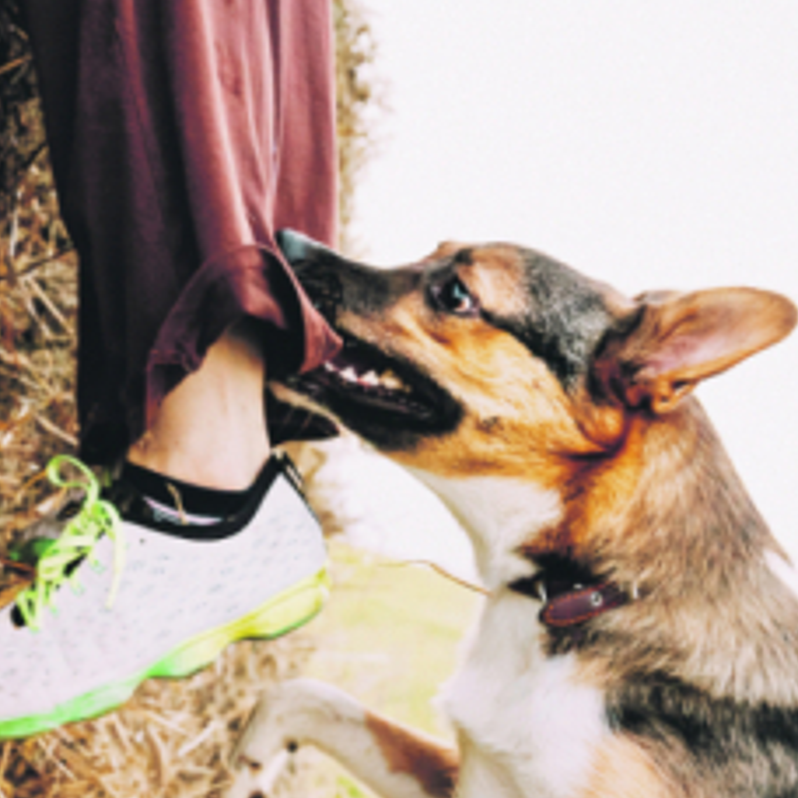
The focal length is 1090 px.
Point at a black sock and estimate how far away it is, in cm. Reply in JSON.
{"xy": [190, 502], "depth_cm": 60.1}
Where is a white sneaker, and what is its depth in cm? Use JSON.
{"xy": [127, 607], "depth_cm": 58.1}
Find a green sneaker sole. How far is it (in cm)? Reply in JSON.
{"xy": [162, 666], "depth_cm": 59.5}
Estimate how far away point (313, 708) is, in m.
0.796
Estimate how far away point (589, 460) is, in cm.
71.1
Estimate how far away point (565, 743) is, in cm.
65.1
